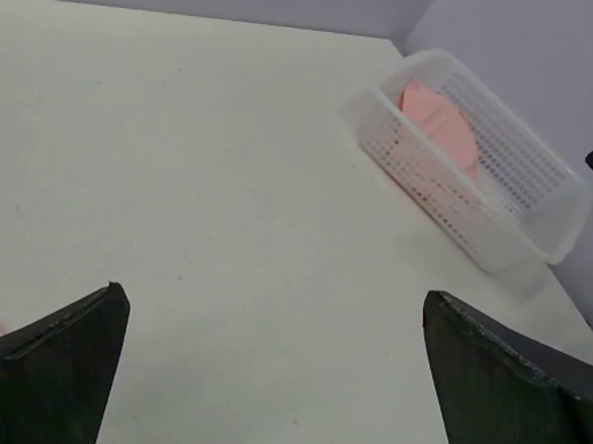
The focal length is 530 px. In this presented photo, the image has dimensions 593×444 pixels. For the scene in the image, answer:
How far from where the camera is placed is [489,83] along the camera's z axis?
94.2 cm

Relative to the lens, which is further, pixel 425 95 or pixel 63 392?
pixel 425 95

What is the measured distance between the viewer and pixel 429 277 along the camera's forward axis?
696mm

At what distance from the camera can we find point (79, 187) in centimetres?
53.4

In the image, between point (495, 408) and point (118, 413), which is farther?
point (118, 413)

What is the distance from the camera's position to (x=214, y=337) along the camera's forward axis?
50.7cm

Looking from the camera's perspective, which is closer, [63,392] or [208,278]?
[63,392]

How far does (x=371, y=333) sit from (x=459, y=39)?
639 millimetres

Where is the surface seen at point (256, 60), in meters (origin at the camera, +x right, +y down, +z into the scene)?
(-0.061, -0.242, 0.795)

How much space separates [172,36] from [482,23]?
0.550 m

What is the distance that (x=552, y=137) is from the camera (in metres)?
0.864

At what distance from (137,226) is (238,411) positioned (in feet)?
0.696

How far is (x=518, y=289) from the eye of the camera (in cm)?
77.1

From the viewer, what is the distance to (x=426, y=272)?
0.699 m

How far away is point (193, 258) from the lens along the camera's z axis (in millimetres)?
547

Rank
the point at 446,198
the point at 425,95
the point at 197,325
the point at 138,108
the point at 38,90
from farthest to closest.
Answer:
the point at 425,95 > the point at 446,198 > the point at 138,108 > the point at 38,90 > the point at 197,325

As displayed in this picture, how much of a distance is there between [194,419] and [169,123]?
354mm

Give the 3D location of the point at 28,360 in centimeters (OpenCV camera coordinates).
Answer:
(-4.9, 2.6, 9.5)

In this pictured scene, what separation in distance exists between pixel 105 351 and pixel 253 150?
0.564 meters

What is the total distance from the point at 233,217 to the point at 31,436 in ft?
1.675

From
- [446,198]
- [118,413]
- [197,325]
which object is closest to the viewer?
[118,413]

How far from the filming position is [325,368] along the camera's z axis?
0.543 m

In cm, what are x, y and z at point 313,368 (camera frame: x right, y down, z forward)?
(1.8, 15.1, 53.6)
